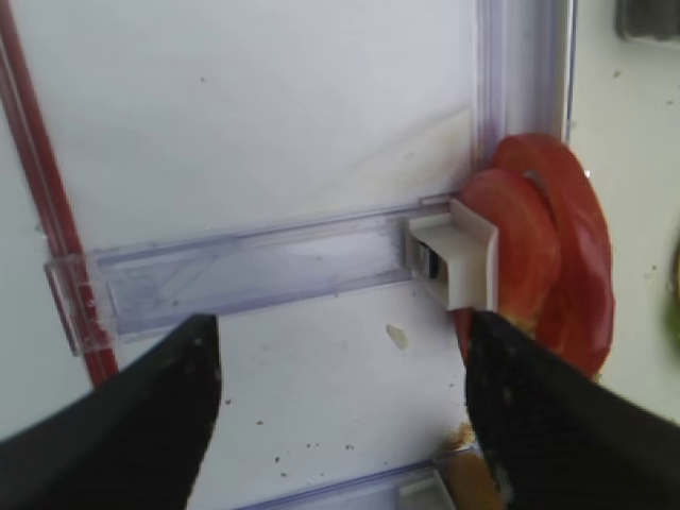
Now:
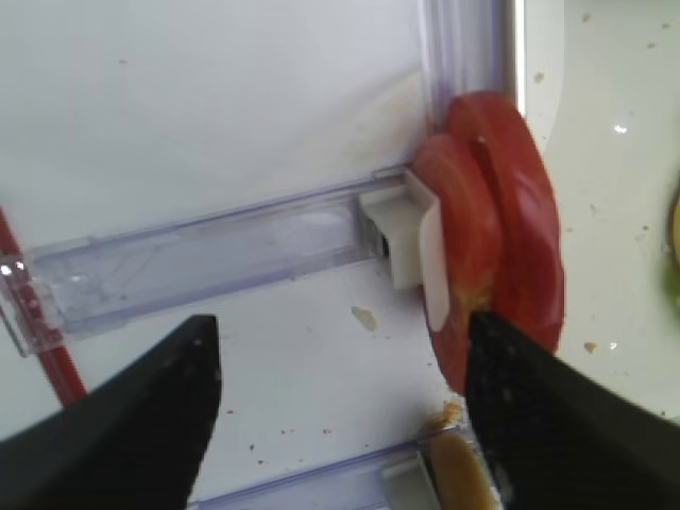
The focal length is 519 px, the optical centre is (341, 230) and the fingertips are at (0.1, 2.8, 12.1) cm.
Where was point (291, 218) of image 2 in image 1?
[340, 237]
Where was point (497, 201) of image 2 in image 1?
[556, 232]
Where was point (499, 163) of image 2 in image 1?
[558, 197]
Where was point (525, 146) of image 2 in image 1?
[582, 184]
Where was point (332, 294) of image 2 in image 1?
[370, 312]
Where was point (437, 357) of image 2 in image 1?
[463, 378]
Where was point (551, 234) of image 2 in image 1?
[604, 266]
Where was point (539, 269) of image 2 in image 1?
[591, 298]
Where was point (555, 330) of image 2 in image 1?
[601, 356]
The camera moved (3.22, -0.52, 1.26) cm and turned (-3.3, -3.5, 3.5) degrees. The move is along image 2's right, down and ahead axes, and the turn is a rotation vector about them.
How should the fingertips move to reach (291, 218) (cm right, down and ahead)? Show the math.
Match in image 1: (340, 237)
Lens distortion: small
With the camera's turn undone = (340, 237) rotated by (3.3, 3.5, -3.5) degrees = (371, 206)
Parallax in x = 371 − 291 = 80 px
Pixels from centre = 371 − 341 = 30 px
Depth = (focal length × move right − pixels from centre × move ahead) / parallax = (519 × 3.22 − 30 × 1.26) / 80 = (1671.18 − 37.8) / 80 = 1633.38 / 80 = 20.4 cm
Right of the camera = (x − centre x) × depth / focal length = (291 − 341) × 20.4 / 519 = -2.0 cm
Down from the camera = (y − centre y) × depth / focal length = (218 − 230) × 20.4 / 519 = -0.5 cm
From the fingertips = (right, down, depth) − fingertips = (-2.0, -0.5, 20.4) − (0.1, 2.8, 12.1) = (-2.1, -3.3, 8.3) cm
Would the fingertips close on that exact spot? no
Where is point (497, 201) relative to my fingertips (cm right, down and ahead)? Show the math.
Match in image 1: (556, 232)
Lens distortion: small
With the camera's turn undone = (556, 232) rotated by (3.3, 3.5, -3.5) degrees = (593, 187)
Parallax in x = 593 − 497 = 96 px
Pixels from centre = 593 − 341 = 252 px
Depth = (focal length × move right − pixels from centre × move ahead) / parallax = (519 × 3.22 − 252 × 1.26) / 96 = (1671.18 − 317.52) / 96 = 1353.66 / 96 = 14.1 cm
Right of the camera = (x − centre x) × depth / focal length = (497 − 341) × 14.1 / 519 = 4.2 cm
Down from the camera = (y − centre y) × depth / focal length = (201 − 230) × 14.1 / 519 = -0.8 cm
From the fingertips = (right, down, depth) − fingertips = (4.2, -0.8, 14.1) − (0.1, 2.8, 12.1) = (4.1, -3.6, 2.0) cm
Would the fingertips close on that exact spot? no
